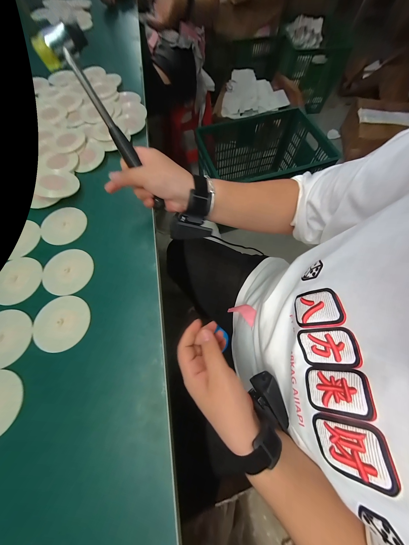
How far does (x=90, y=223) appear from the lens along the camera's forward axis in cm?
34.3

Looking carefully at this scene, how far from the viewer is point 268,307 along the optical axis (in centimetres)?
28.1

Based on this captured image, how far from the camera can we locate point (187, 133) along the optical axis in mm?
1410

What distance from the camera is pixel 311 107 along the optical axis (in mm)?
1510

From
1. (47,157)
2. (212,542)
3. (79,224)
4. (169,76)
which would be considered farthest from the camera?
(169,76)

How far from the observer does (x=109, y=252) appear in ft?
1.106

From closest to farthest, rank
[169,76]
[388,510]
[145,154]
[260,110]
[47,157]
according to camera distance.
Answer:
[388,510] → [145,154] → [47,157] → [169,76] → [260,110]

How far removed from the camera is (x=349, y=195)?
8.27 inches

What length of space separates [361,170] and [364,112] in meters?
1.747

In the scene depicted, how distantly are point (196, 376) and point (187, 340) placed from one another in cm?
4.5

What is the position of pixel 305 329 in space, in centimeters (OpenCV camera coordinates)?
(12.1, 6.8, 20.5)

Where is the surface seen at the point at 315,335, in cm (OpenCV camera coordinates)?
(12.8, 7.3, 19.8)

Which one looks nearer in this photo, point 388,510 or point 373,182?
point 388,510

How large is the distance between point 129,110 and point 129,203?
0.310 m

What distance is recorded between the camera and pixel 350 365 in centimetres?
17.3

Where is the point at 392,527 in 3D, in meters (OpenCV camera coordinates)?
(0.136, 0.185, 0.124)

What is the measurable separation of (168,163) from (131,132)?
1.001ft

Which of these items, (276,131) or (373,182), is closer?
(373,182)

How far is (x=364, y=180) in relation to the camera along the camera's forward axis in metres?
0.195

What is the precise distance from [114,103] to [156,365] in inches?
26.12

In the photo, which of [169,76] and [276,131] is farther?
[276,131]

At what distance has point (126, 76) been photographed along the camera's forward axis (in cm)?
96.3

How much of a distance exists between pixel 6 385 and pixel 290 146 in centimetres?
157.7
